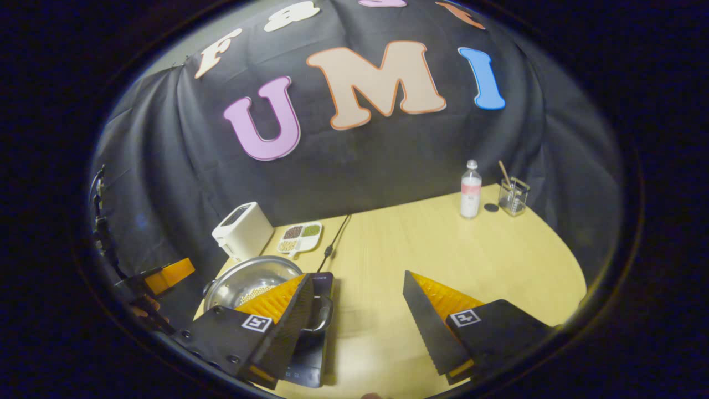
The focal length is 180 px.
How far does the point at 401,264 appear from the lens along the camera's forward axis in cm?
39.8

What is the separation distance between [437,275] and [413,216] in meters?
0.26

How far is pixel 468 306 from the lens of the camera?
73mm

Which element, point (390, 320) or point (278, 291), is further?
point (390, 320)

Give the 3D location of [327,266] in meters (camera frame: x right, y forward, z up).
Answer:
(-0.077, 0.455, -0.193)

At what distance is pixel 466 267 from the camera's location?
1.053 ft

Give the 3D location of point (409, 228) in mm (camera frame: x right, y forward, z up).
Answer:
(163, 518, -82)

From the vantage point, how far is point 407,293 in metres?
0.13

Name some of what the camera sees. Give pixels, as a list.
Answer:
- flat black induction cooktop (310, 354)

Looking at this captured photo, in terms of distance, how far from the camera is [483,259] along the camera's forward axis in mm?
319

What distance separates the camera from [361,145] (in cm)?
51.1

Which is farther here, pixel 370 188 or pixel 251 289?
pixel 370 188

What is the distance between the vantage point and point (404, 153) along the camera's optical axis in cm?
52.0

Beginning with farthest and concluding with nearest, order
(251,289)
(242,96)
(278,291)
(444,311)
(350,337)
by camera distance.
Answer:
(242,96) > (251,289) > (350,337) > (278,291) > (444,311)

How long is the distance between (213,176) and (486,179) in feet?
3.71

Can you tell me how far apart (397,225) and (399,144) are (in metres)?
0.28

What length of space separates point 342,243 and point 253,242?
32.5 cm

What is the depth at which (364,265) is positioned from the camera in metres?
0.43
